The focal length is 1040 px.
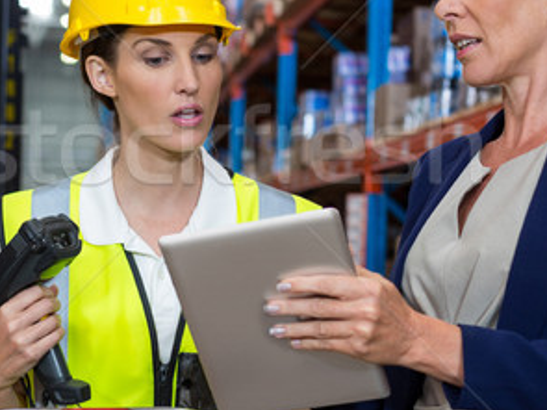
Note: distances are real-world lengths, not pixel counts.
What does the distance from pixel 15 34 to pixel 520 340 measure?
3.15 meters

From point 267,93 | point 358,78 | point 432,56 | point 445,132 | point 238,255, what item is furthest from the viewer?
point 267,93

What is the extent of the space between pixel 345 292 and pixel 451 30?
55 cm

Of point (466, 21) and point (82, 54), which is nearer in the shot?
point (466, 21)

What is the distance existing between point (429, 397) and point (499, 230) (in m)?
0.29

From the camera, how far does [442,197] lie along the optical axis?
1.68 meters

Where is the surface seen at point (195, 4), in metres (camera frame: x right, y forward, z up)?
(-0.14, 1.84, 0.36)

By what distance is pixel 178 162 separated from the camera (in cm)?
190

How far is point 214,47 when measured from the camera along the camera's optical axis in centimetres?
188

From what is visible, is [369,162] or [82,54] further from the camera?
[369,162]

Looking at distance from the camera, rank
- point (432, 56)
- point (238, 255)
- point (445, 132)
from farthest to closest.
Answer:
point (432, 56) > point (445, 132) > point (238, 255)

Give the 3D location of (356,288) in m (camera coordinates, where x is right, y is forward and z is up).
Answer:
(0.10, 1.29, -0.10)

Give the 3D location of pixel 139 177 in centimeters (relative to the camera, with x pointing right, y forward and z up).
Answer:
(-24, 189, 5)

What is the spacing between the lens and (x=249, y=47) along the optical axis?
26.5ft

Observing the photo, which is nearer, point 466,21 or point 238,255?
point 238,255

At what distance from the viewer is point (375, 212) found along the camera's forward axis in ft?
16.7

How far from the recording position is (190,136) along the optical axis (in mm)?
1821

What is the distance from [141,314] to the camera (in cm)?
173

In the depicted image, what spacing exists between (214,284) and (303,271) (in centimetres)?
12

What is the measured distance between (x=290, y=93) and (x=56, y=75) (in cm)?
1938

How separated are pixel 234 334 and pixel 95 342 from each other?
0.42m

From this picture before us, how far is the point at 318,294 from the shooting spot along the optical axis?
4.30 feet

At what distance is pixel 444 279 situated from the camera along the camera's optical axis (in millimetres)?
1555
